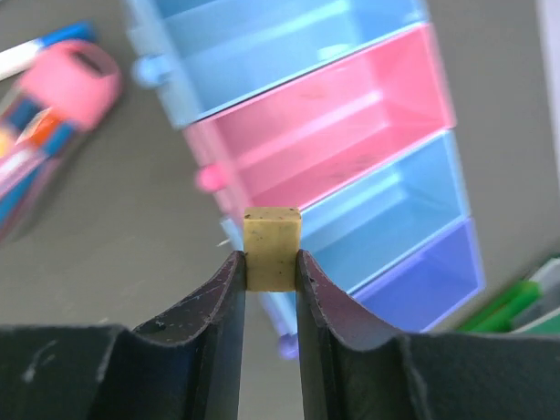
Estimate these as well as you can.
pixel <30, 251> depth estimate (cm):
24
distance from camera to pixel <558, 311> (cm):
39
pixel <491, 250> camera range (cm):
41
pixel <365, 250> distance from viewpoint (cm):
29
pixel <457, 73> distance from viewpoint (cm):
34
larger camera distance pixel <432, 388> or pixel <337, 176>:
pixel <337, 176>
